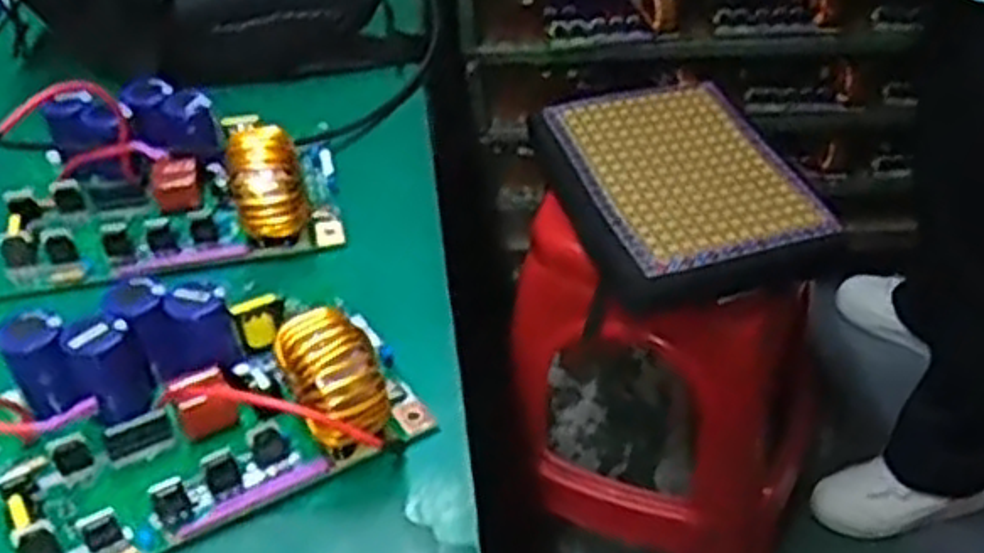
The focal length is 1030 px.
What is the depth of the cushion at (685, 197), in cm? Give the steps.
Edges: (530, 120), (842, 244)
Actual span ≈ 36.1 cm
Span in the image = √((842 − 530)² + (244 − 120)²) = 336 px
Distance = focal length × actual span ÷ span in the image = 1030 × 36.1 ÷ 336 = 110.7 cm
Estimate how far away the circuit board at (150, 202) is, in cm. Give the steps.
Edges: (2, 200), (330, 150)
Actual span ≈ 20.6 cm
Span in the image = √((330 − 2)² + (200 − 150)²) = 332 px
Distance = focal length × actual span ÷ span in the image = 1030 × 20.6 ÷ 332 = 63.9 cm
